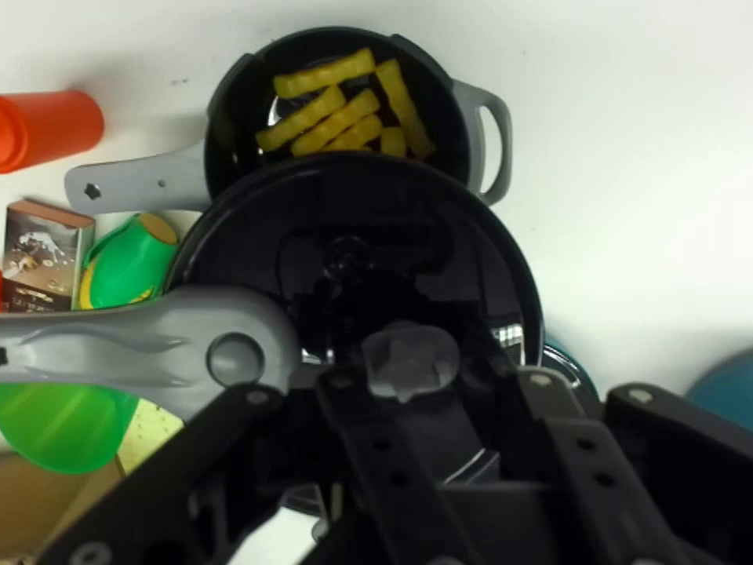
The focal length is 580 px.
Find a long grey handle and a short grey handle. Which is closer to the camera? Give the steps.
Long grey handle: pixel (170, 348), depth ≈ 17.5 cm
Short grey handle: pixel (473, 99), depth ≈ 23.4 cm
Comparison: 17.5 < 23.4
Closer to the camera: long grey handle
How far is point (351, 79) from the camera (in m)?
0.299
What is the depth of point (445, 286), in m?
0.186
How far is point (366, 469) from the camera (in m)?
0.091
